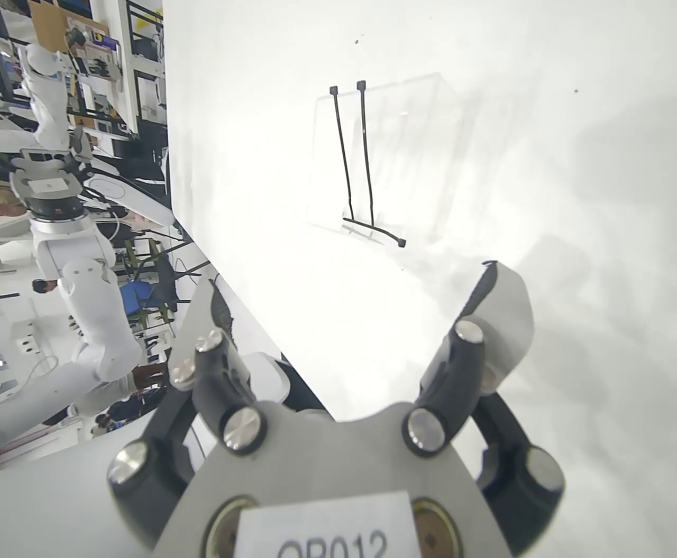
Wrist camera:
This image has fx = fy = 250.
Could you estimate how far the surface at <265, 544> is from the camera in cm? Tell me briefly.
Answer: Approximately 3.9 centimeters.
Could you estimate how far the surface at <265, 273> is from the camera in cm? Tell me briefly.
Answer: Approximately 34.5 centimeters.
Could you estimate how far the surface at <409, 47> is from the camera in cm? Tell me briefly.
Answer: Approximately 16.0 centimeters.
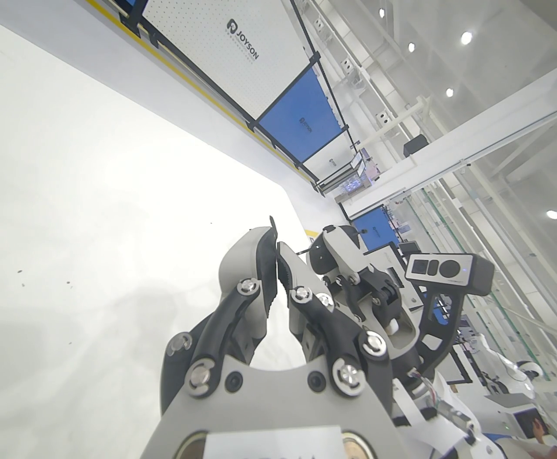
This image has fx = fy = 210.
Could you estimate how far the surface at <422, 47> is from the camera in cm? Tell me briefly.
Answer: Approximately 319.2 centimeters.
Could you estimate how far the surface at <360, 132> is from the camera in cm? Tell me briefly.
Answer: Approximately 393.8 centimeters.
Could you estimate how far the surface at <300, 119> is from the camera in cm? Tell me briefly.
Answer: Approximately 245.1 centimeters.
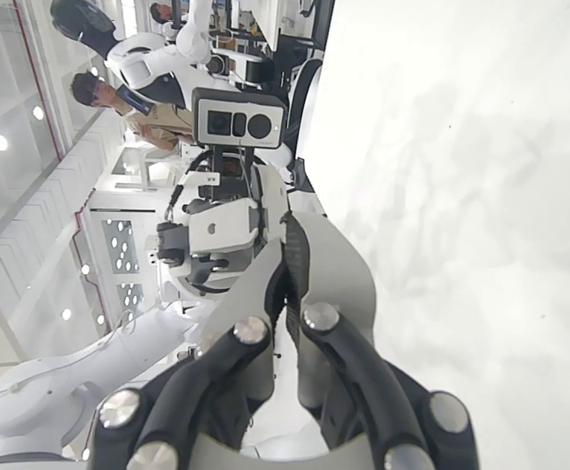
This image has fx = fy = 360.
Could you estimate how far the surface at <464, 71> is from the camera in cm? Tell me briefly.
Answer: Approximately 23.1 centimeters.
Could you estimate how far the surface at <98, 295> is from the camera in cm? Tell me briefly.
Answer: Approximately 568.5 centimeters.
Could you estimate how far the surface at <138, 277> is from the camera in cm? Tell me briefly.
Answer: Approximately 569.7 centimeters.
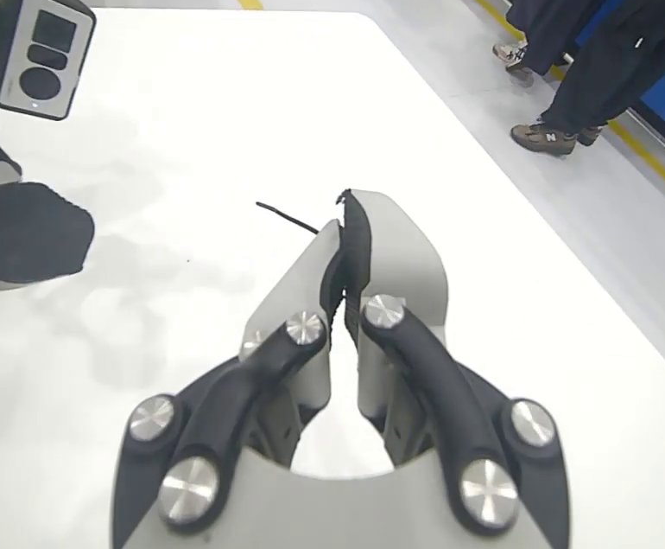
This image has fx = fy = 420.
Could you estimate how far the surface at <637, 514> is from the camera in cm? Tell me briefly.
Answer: Approximately 31.9 centimeters.
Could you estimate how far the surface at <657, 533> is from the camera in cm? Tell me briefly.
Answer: Approximately 31.5 centimeters.
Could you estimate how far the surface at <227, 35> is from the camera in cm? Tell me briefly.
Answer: Approximately 45.2 centimeters.
